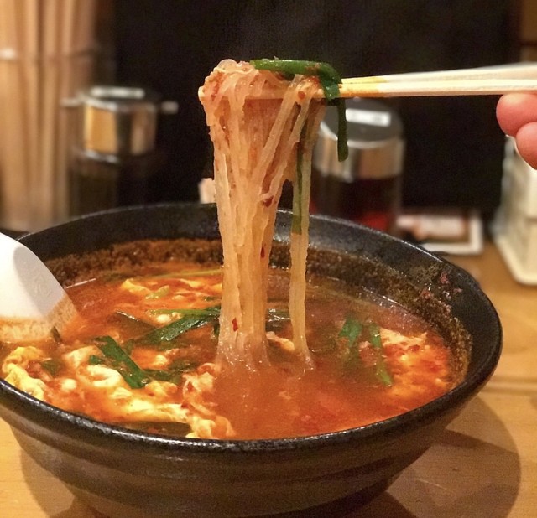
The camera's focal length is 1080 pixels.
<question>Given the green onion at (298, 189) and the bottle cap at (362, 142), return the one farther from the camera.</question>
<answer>The bottle cap sits farther back.</answer>
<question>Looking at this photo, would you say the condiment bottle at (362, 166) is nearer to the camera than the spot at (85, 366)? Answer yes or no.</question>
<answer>no</answer>
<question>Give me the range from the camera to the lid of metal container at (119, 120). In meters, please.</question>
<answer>It's 0.741 m away.</answer>
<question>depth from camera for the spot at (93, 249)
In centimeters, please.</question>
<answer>58.0 cm, roughly.</answer>
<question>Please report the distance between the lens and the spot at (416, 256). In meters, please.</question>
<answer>It's about 0.551 m away.</answer>
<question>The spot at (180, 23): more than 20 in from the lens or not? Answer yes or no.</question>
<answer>yes</answer>
